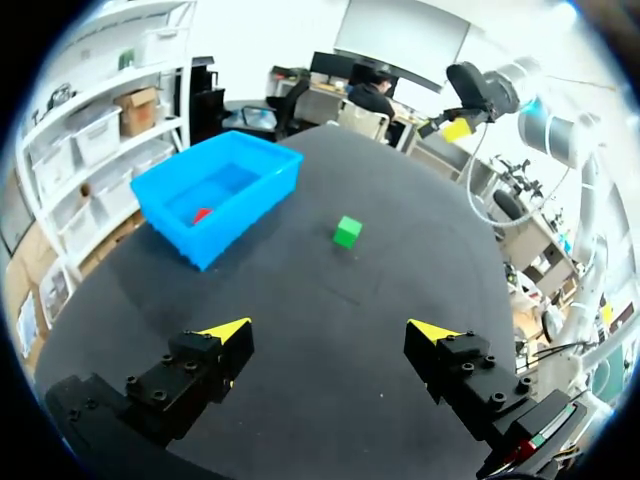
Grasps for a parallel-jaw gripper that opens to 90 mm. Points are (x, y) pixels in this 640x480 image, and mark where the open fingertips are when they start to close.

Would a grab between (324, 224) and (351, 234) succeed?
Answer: No

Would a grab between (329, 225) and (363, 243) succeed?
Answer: Yes

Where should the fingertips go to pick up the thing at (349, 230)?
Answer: [[330, 228], [360, 243]]

